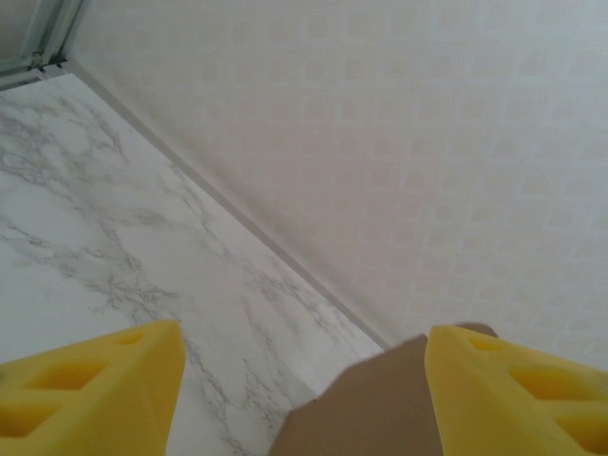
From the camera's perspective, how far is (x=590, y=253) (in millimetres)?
493

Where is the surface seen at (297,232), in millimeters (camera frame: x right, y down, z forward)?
(-8, 9, 599)

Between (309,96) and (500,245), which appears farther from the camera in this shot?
(500,245)

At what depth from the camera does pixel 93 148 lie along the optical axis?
0.449 m

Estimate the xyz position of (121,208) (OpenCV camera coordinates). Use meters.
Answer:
(-0.212, -0.021, 0.431)

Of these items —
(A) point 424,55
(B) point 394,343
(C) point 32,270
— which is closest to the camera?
(C) point 32,270

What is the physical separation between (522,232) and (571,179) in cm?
8.9

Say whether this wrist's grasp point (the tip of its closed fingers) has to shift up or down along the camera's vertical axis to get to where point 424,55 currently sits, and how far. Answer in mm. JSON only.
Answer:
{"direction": "up", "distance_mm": 221}

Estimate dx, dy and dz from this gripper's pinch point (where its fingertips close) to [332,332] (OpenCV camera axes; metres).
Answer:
(0.046, 0.133, 0.479)

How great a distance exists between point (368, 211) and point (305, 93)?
187 millimetres

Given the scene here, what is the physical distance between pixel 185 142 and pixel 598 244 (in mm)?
588

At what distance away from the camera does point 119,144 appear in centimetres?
48.1

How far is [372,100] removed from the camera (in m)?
0.455

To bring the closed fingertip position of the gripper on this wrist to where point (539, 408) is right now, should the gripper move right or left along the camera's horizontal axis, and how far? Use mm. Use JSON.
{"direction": "right", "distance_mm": 36}

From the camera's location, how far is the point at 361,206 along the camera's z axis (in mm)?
542

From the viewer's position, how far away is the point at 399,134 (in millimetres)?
470

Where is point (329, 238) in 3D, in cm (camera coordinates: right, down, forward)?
(4.2, 2.0, 59.0)

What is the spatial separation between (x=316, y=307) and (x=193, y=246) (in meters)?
0.217

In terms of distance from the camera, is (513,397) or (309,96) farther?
(309,96)

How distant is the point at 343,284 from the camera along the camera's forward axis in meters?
0.635

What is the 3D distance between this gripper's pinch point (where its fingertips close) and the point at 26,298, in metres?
0.326

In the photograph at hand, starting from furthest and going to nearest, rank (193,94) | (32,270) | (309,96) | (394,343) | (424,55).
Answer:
(394,343), (193,94), (309,96), (424,55), (32,270)

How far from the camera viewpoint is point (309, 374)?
49.1 centimetres

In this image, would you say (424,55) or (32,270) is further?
(424,55)

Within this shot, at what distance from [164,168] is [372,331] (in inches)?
17.04

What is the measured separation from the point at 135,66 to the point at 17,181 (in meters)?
0.235

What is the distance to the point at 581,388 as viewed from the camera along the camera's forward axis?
64 mm
